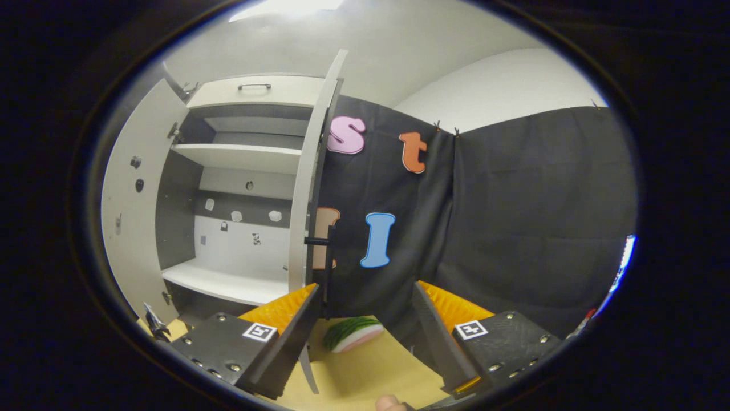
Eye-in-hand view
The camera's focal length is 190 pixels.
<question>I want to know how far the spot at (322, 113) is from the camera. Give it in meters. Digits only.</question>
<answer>0.184</answer>
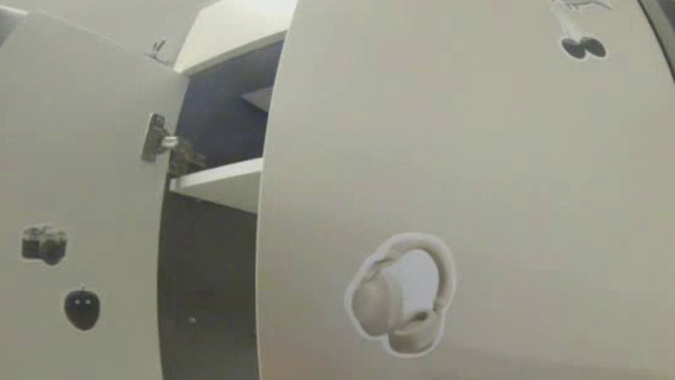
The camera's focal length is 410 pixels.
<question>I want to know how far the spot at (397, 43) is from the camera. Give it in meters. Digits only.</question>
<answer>0.198</answer>
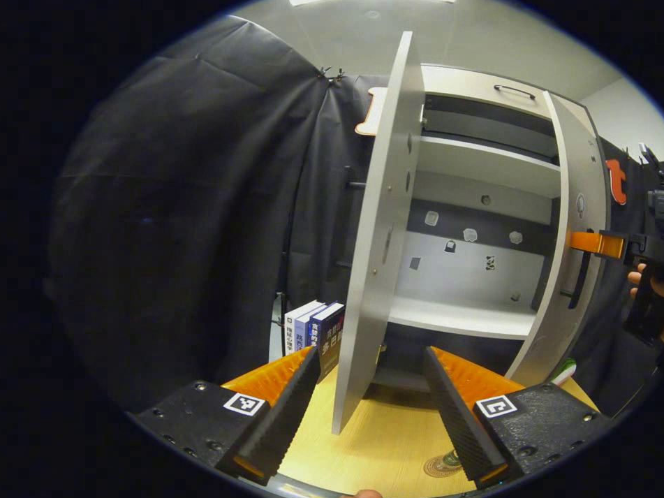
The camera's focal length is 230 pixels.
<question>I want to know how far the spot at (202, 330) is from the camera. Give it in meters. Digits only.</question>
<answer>0.567</answer>
